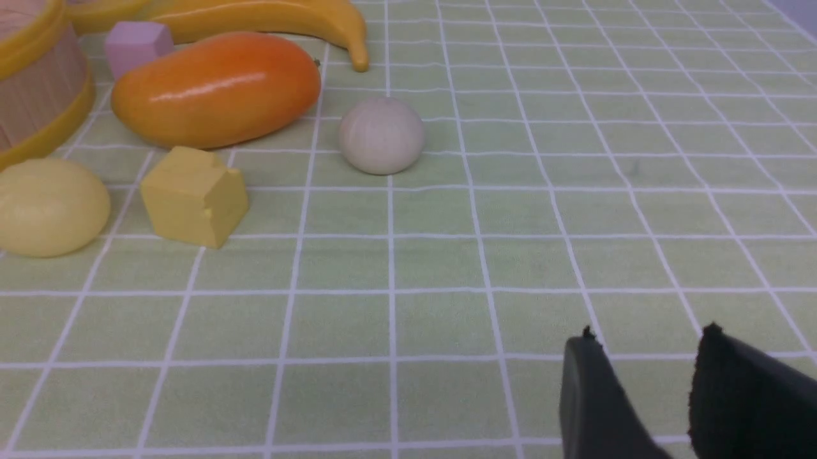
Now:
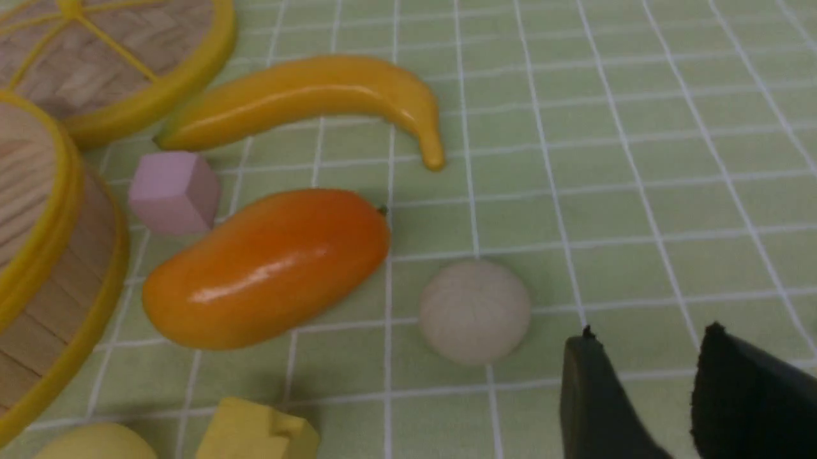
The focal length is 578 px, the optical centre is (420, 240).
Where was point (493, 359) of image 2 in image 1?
[393, 169]
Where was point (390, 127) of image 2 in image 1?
[326, 44]
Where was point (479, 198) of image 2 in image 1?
[394, 90]
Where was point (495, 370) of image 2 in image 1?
[394, 180]
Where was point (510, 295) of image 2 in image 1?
[410, 118]
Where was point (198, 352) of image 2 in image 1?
[150, 152]
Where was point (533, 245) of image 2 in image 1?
[432, 116]
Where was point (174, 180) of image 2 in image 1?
[143, 36]
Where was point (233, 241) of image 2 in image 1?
[195, 57]
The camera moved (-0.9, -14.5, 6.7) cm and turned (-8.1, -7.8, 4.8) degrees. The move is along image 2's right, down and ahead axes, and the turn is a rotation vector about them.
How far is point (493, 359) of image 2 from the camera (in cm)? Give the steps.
Match in image 1: (393, 169)
Lens distortion: small
Without the rotation = (393, 169) rotated by (8.1, 7.8, -4.8) degrees = (463, 83)
Parallax in y = 83 - 359 = -276 px
Pixels from centre = 83 - 240 = -157 px
Depth = (focal length · move down - pixels from centre · move ahead) / parallax = (578 · (-14.5) - (-157) · 6.7) / (-276) = (-8381 - (-1051.9)) / (-276) = -7329.1 / (-276) = 26.6 cm
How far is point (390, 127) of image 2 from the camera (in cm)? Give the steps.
Match in image 1: (326, 44)
Lens distortion: small
Without the rotation = (326, 44) rotated by (8.1, 7.8, -4.8) degrees = (382, -43)
Parallax in y = -43 - 127 = -170 px
Pixels from centre = -43 - 240 = -283 px
Depth = (focal length · move down - pixels from centre · move ahead) / parallax = (578 · (-14.5) - (-283) · 6.7) / (-170) = (-8381 - (-1896.1)) / (-170) = -6484.9 / (-170) = 38.1 cm
